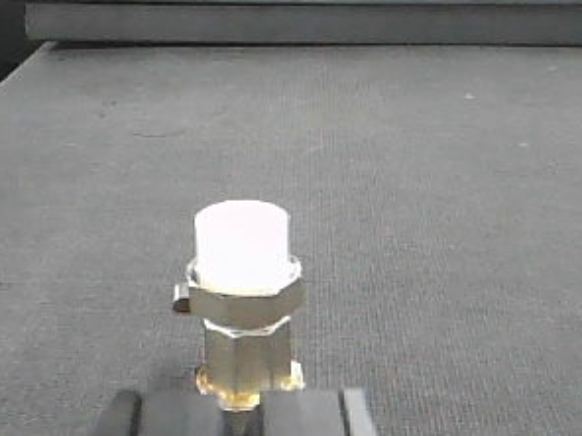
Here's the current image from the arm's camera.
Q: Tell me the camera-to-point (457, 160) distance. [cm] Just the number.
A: 64.5
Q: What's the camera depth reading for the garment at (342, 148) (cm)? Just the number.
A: No garment visible
